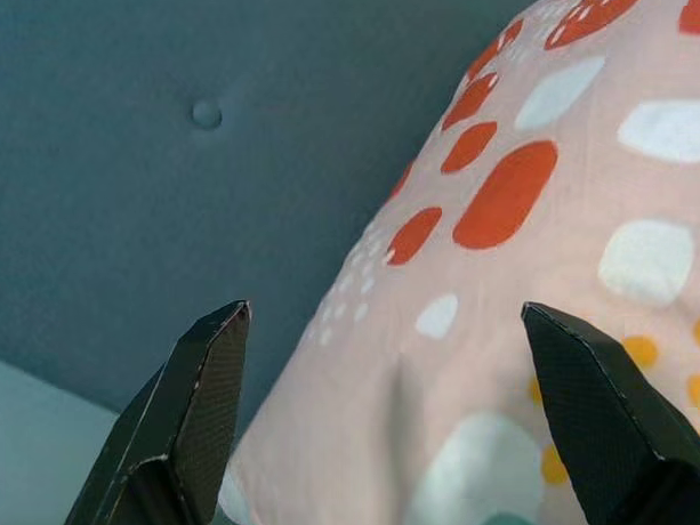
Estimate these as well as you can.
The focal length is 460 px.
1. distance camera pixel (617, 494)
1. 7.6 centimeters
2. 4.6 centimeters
1
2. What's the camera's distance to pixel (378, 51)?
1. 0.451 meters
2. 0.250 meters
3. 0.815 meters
1
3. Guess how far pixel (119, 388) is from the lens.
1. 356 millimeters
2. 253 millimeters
1
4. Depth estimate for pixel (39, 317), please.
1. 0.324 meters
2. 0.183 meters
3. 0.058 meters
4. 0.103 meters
1
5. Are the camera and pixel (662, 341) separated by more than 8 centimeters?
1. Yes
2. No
1
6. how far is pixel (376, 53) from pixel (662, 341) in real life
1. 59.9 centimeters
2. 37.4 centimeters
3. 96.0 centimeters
2
